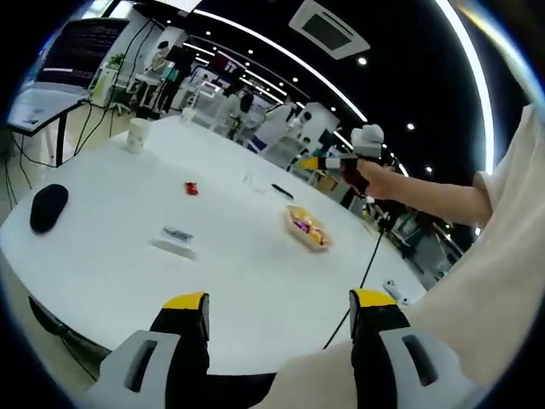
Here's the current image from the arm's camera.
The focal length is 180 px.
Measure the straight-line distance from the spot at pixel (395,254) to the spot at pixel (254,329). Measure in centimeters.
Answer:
The direct distance between the spot at pixel (395,254) and the spot at pixel (254,329) works out to 179cm.
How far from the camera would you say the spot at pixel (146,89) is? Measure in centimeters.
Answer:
Seen from the camera, the spot at pixel (146,89) lies at a depth of 217cm.
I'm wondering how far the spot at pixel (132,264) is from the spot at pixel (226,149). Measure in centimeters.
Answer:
The estimated distance from the spot at pixel (132,264) to the spot at pixel (226,149) is 80cm.
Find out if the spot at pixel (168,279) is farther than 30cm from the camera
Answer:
No
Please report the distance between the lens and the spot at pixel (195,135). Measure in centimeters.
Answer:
Looking through the camera, the spot at pixel (195,135) is about 79cm away.
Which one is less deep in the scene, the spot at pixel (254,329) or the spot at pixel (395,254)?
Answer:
Between the spot at pixel (254,329) and the spot at pixel (395,254), the lens is nearest to the spot at pixel (254,329).
